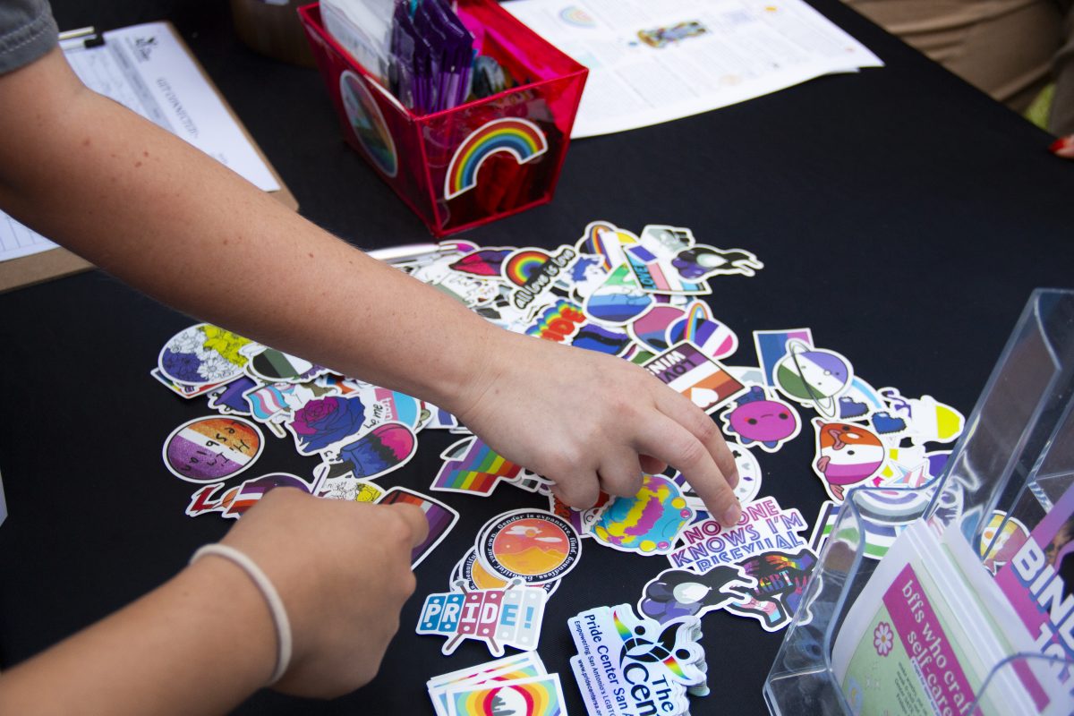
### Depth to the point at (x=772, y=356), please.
It's about 82.6 cm away.

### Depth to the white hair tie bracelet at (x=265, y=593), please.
It's about 56.1 cm away.

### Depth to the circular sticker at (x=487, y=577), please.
It's about 68.9 cm away.

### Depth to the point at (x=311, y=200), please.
It's about 91.3 cm away.

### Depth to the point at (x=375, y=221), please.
It's about 90.0 cm away.

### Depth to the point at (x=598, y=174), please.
It's about 96.1 cm away.

